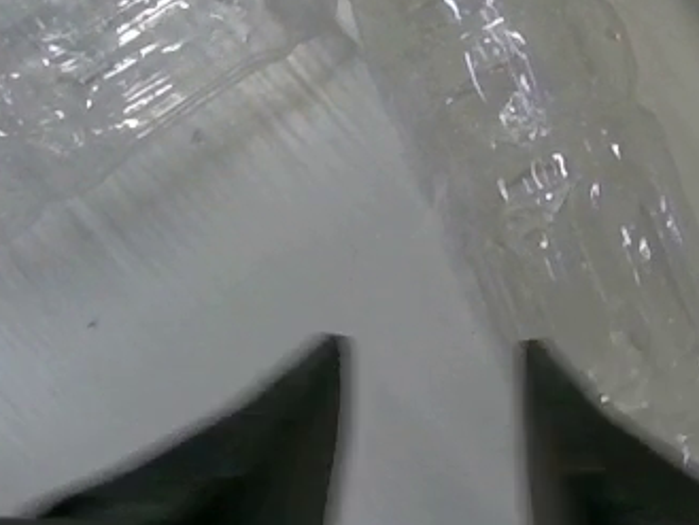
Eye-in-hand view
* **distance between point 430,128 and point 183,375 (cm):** 10.2
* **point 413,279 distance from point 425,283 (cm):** 0.4
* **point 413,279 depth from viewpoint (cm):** 25.0
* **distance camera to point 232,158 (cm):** 25.0
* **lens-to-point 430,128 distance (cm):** 24.9
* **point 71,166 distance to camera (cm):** 25.0
